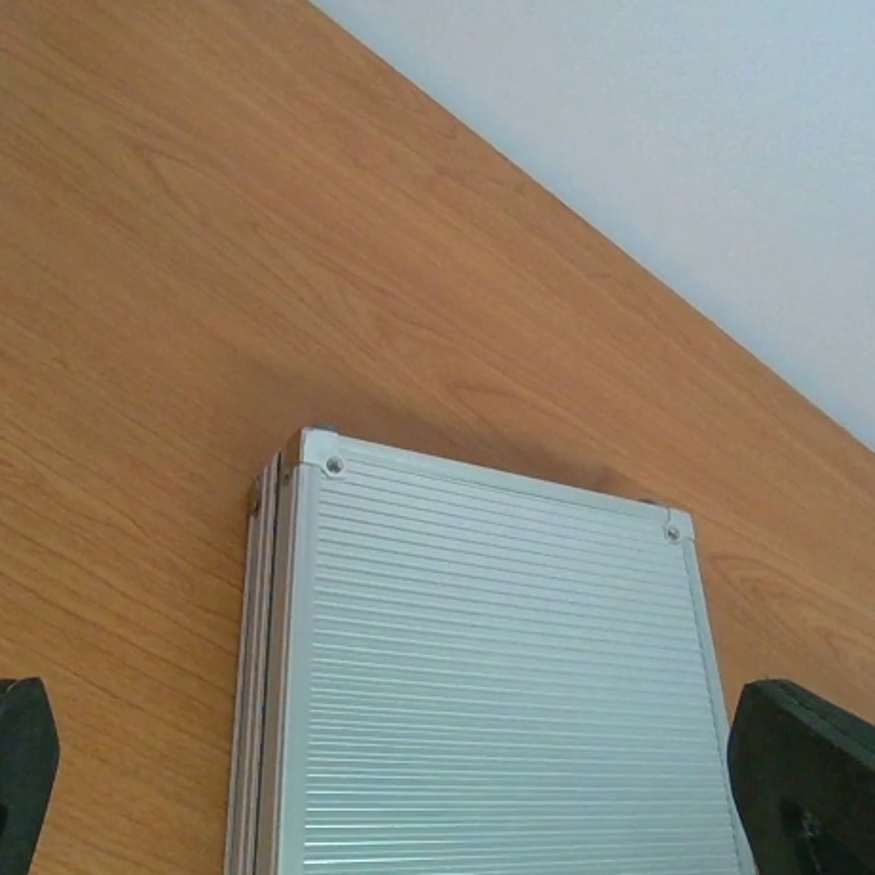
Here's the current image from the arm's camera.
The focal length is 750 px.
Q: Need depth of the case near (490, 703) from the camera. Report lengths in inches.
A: 10.8 in
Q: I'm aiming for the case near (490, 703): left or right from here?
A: right
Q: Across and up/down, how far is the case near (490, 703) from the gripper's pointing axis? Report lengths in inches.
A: right 1.4 in; down 4.9 in
